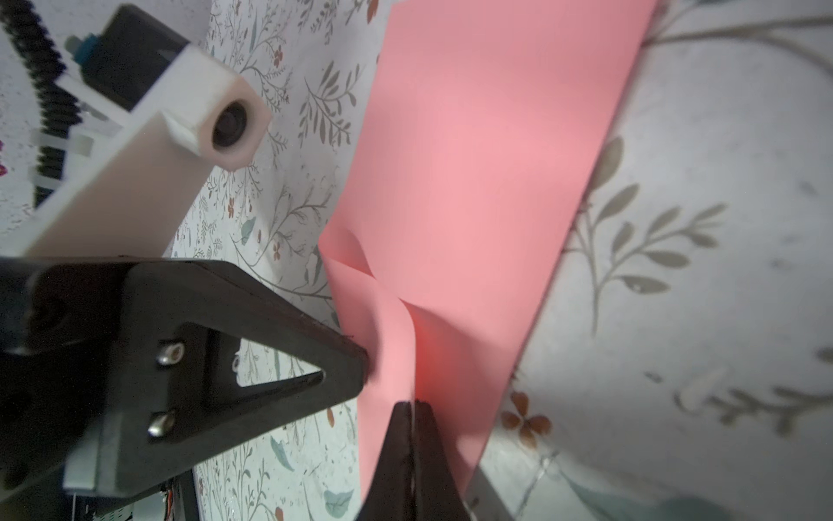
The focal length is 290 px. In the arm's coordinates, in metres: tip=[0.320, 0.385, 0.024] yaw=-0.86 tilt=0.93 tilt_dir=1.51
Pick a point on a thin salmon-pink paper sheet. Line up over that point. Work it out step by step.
Thin salmon-pink paper sheet: pixel (499, 84)
Where the gripper would land: (423, 414)
Gap right in the image ≈ 0.034 m
Gap up in the image ≈ 0.093 m
Image right, in the arm's axes = (cos(yaw), sin(yaw)) = (cos(-0.86), sin(-0.86)) = (0.652, -0.758)
Image up, in the arm's axes = (-sin(yaw), cos(yaw)) = (0.758, 0.652)
Move = gap right · image right + gap up · image up = 0.034 · (0.652, -0.758) + 0.093 · (0.758, 0.652) = (0.093, 0.035) m
Target = tip + move = (0.320, 0.385) + (0.093, 0.035) = (0.413, 0.420) m
Distance to move = √(0.093² + 0.035²) = 0.099 m
Lined up already (within 0.02 m)? 0.099 ≥ 0.02, so no
